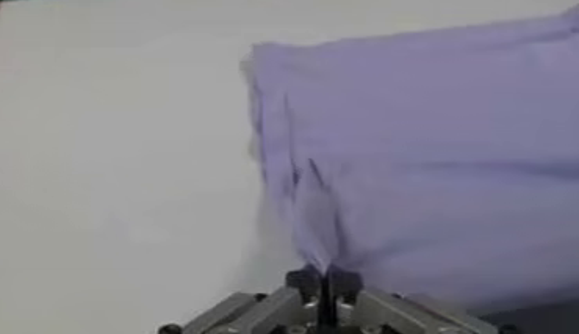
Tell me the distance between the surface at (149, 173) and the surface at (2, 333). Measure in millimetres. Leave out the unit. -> 131
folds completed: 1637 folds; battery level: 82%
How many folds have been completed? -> 1637 folds have been completed.
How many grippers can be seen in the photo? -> There is one gripper in view.
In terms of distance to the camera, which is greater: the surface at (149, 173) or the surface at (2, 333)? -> surface at (149, 173)
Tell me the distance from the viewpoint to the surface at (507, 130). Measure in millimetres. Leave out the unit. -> 335
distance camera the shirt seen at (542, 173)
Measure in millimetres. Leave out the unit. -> 300
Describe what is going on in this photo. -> A gripper at the bottom of the view is pinching a piece of light purple fabric near its left edge. The fabric lies on a plain, pale surface and extends out of view on the right.
